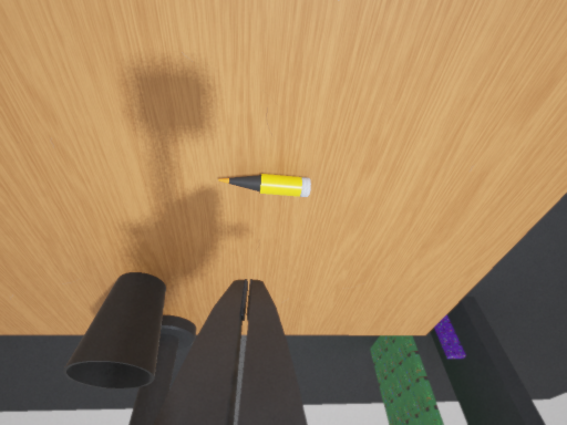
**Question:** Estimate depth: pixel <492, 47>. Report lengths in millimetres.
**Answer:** Maybe 215 mm.

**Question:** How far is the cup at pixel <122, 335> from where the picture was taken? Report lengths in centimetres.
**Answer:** The depth is 31.8 cm.

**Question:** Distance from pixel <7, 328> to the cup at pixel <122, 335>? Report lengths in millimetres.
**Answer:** About 314 mm apart.

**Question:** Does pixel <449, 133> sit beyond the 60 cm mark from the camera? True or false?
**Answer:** false

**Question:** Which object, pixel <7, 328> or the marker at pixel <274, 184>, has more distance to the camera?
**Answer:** I'd go with pixel <7, 328>.

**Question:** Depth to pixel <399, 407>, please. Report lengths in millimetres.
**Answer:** It's about 2209 mm away.

